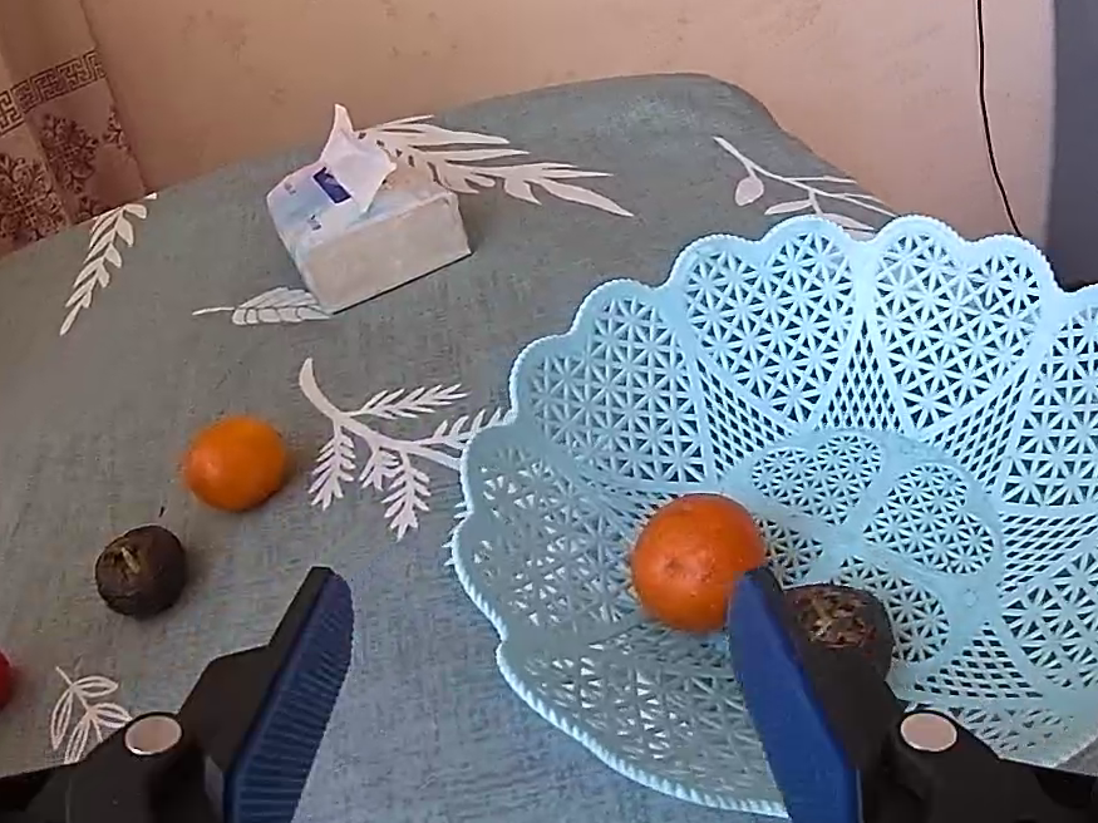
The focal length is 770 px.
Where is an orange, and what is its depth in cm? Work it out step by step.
Position in the image: (699, 543)
Endpoints: (655, 617), (733, 501)
Apparent size = sqrt((733 - 655)^2 + (617 - 501)^2) = 140 px
Actual size ≈ 3.9 cm
Distance = focal length * actual size / apparent size = 770 * 3.9 / 140 = 21.4 cm
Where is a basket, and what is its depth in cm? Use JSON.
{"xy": [956, 435], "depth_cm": 23.7}
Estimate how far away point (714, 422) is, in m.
0.27
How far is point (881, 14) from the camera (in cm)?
111.9
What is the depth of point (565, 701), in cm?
16.3
